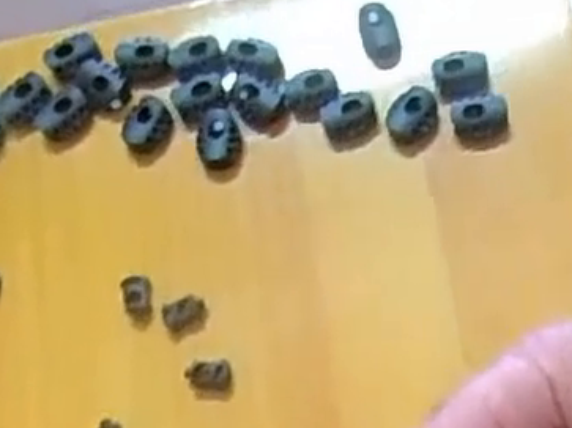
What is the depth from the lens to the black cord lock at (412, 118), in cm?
41.8
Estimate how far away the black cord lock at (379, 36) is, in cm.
43.9
